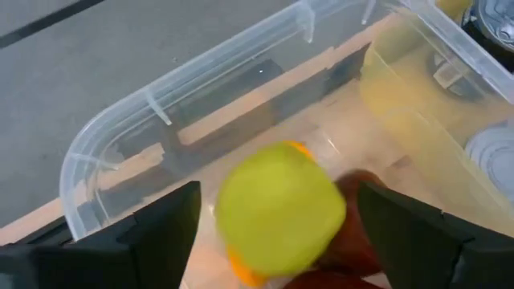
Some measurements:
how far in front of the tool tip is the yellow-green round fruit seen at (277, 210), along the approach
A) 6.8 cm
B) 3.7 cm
A
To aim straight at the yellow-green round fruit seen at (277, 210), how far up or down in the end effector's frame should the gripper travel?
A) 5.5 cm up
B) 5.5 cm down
B
